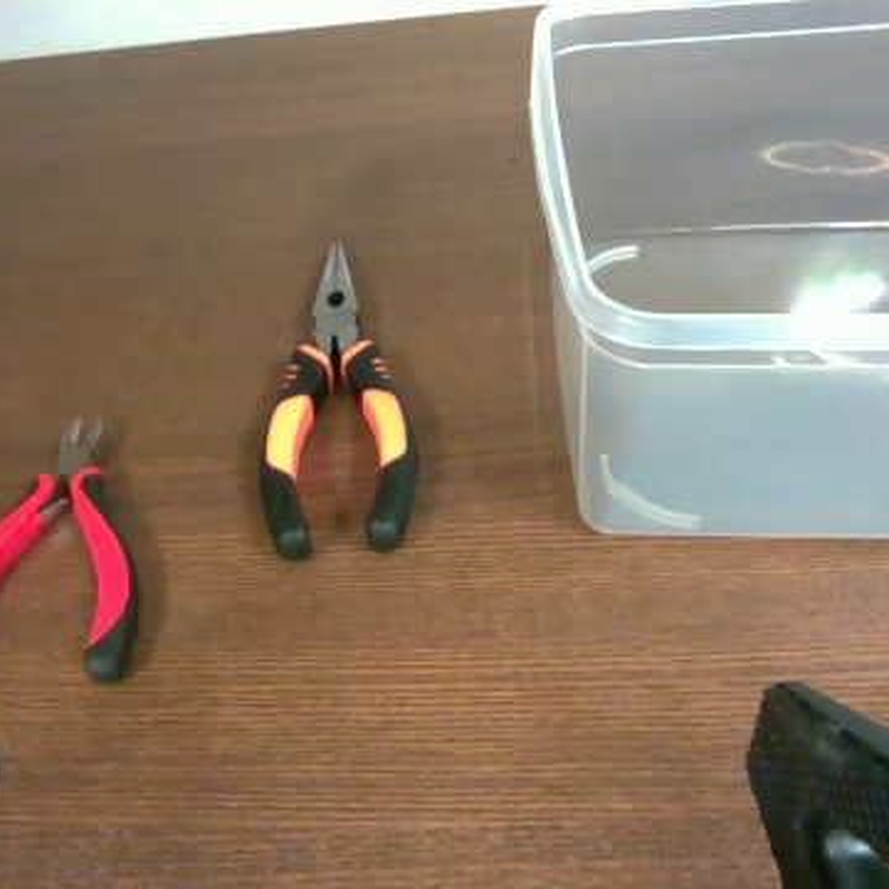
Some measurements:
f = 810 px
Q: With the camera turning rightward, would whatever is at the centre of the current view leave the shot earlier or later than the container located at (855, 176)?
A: Earlier.
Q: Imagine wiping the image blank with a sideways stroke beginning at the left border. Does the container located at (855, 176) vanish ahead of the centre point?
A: No.
